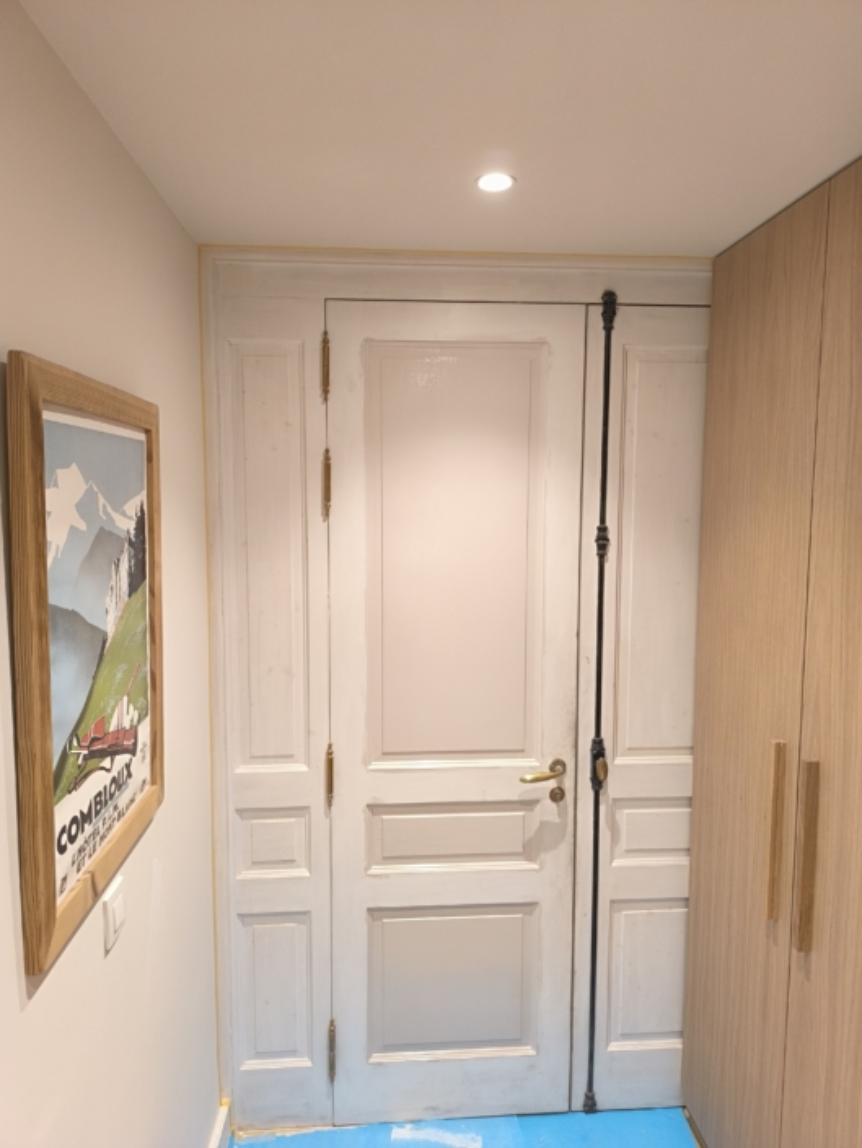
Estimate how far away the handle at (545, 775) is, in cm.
211.5
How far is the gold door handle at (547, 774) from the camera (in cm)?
211.5
